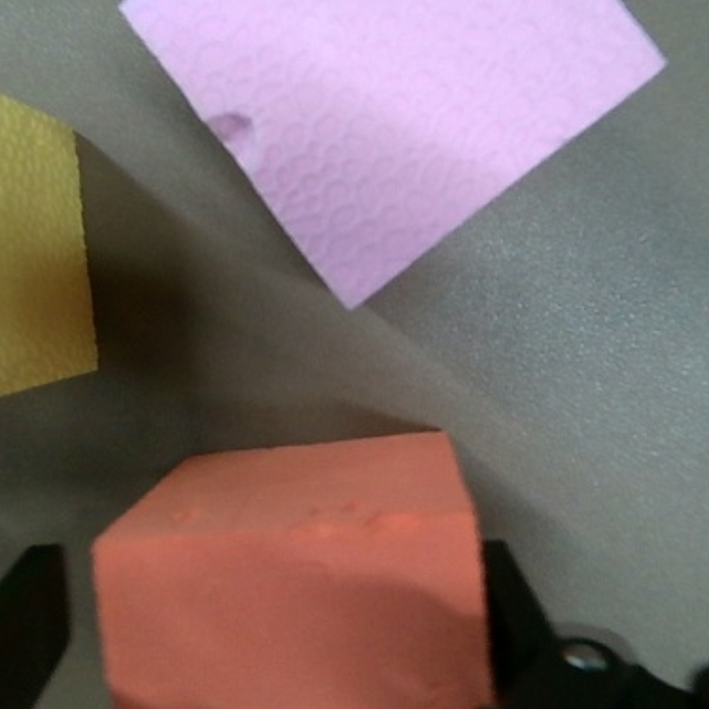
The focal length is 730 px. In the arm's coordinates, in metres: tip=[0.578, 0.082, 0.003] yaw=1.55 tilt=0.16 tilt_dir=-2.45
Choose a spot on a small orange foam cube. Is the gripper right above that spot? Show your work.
Small orange foam cube: at (290, 588)
Going straight down, the gripper lands at: (269, 556)
Gap right in the image ≈ 0.011 m
Gap up in the image ≈ 0.013 m (measured parallel to the ground, though from here the point appears below the landing spot)
Image right, in the arm's axes = (cos(yaw), sin(yaw)) = (cos(1.55), sin(1.55)) = (0.021, 1.000)
Image up, in the arm's axes = (-sin(yaw), cos(yaw)) = (-1.000, 0.021)
Move = gap right × image right + gap up × image up = 0.011 × (0.021, 1.000) + 0.013 × (-1.000, 0.021) = (-0.013, 0.011) m
New position = tip + move = (0.578, 0.082) + (-0.013, 0.011) = (0.565, 0.093) m
Distance to move = √((-0.013)² + 0.011²) = 0.017 m
Lined up (within 0.02 m)? 0.017 < 0.02, so yes
